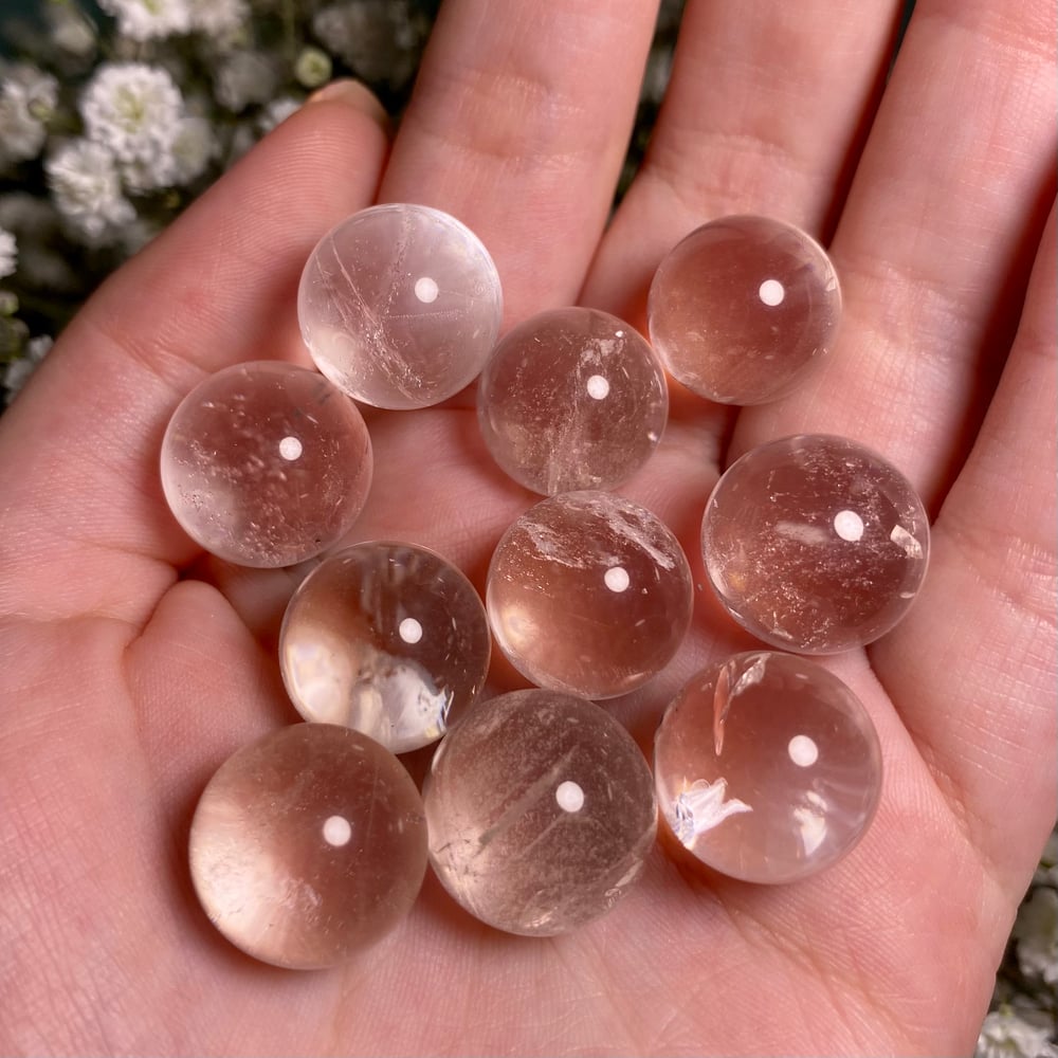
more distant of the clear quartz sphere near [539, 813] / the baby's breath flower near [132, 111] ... the baby's breath flower
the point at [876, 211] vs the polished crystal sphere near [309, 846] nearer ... the polished crystal sphere near [309, 846]
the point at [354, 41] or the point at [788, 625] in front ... the point at [788, 625]
